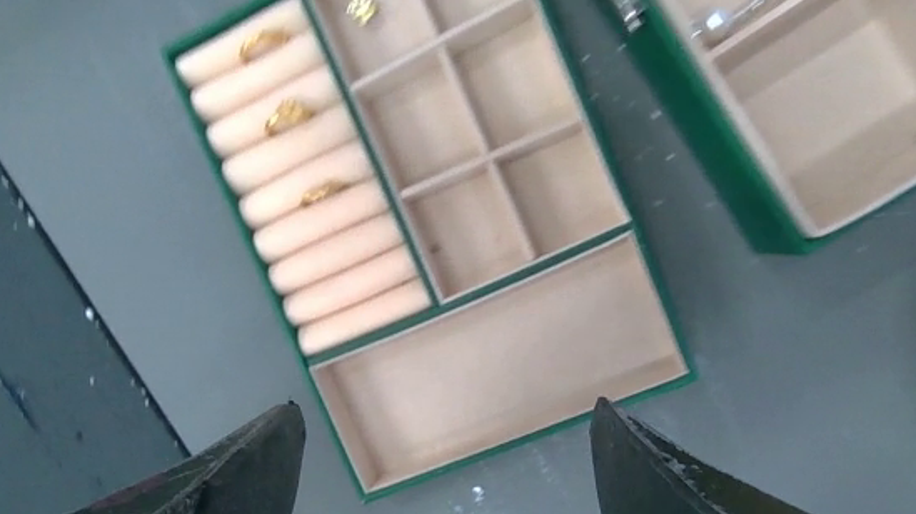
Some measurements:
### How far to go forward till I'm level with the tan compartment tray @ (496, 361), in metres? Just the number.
0.10

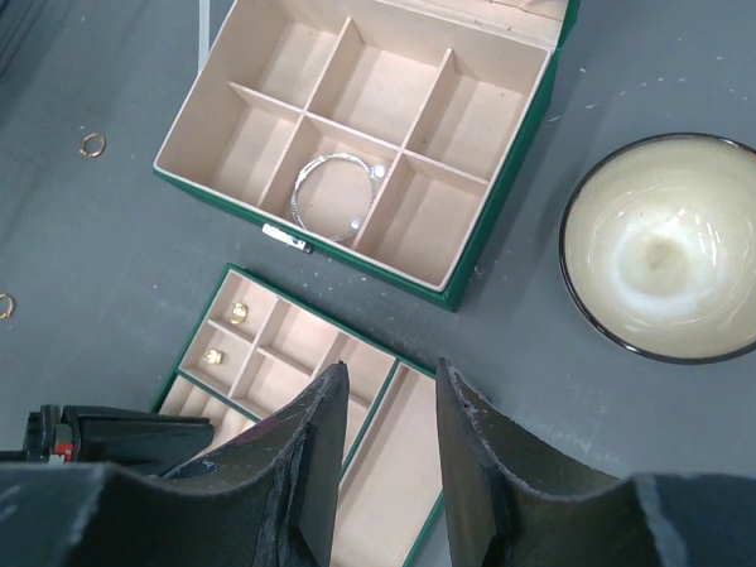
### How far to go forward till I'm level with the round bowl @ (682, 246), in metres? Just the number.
0.15

